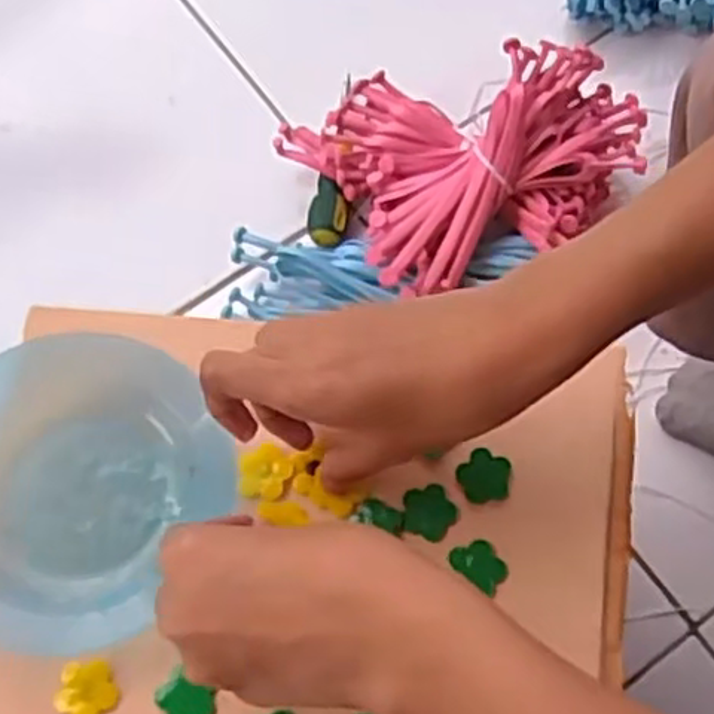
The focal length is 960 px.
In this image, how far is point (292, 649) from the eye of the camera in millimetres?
302

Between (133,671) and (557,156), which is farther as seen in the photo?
(557,156)

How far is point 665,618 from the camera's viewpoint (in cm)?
60.2

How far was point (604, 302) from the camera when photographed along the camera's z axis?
1.035 feet

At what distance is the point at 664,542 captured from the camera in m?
0.616

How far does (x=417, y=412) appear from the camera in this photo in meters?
0.344

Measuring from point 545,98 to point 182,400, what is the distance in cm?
36.5

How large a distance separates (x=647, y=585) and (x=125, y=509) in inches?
13.88

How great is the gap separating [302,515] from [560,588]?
110 mm

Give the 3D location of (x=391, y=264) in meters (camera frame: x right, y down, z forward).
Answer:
(0.025, -0.066, 0.675)

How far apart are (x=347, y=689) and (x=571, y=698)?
0.068 metres

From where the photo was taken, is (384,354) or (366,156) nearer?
(384,354)

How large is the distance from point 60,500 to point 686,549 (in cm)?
39.6

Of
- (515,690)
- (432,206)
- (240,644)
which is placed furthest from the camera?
(432,206)

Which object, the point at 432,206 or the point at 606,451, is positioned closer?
the point at 606,451

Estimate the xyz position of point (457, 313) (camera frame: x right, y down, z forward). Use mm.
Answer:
(36, -16, 342)

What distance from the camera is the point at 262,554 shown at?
0.317 metres

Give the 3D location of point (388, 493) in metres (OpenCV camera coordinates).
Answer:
(0.014, 0.058, 0.410)

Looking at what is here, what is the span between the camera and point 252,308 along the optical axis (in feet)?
2.328

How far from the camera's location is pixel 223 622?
0.310 metres

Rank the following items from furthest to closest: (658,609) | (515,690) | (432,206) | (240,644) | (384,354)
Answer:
(432,206) > (658,609) > (384,354) > (240,644) > (515,690)

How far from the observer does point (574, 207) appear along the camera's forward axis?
67.8cm

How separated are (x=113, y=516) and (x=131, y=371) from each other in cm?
6.2
